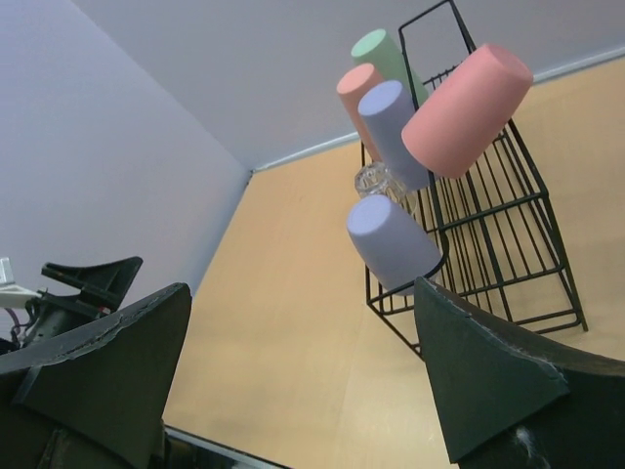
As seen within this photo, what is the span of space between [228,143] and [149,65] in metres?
0.276

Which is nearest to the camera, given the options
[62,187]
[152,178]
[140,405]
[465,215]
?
[140,405]

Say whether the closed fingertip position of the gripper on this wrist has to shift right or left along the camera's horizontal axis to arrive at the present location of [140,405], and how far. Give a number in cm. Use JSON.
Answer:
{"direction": "left", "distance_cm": 4.3}

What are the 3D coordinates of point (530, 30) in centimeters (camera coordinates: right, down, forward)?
(37.6, -35.9, 66.2)

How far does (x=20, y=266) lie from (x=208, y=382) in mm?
423

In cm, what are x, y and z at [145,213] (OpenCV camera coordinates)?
(-40.8, -5.7, 92.4)

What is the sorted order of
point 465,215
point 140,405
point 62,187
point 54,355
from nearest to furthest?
point 54,355 < point 140,405 < point 465,215 < point 62,187

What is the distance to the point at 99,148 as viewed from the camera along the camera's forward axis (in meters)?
0.857

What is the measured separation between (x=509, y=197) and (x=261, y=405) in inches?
20.61

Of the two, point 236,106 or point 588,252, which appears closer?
point 588,252

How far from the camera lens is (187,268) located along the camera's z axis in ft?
3.276

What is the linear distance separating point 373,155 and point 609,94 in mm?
382

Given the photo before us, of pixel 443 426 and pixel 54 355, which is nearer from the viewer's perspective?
pixel 54 355

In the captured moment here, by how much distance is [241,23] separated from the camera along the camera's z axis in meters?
0.796

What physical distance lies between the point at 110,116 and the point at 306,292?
0.612m

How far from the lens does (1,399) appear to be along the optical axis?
0.198 feet

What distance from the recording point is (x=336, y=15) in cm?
73.0

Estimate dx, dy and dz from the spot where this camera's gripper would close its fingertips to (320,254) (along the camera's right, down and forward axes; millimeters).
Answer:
(18, 15, 624)

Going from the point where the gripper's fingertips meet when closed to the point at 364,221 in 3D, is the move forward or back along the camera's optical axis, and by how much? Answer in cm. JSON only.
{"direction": "forward", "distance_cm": 23.4}

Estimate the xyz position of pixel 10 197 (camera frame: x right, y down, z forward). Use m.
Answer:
(-0.579, -0.075, 0.725)

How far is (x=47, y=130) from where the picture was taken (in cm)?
78.2

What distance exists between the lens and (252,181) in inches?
44.59

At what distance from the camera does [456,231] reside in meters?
0.616

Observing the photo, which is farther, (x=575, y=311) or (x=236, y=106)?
(x=236, y=106)

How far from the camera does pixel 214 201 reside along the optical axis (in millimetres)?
1082

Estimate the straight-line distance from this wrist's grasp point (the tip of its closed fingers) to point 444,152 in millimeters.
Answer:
253

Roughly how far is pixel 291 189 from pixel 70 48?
0.574 meters
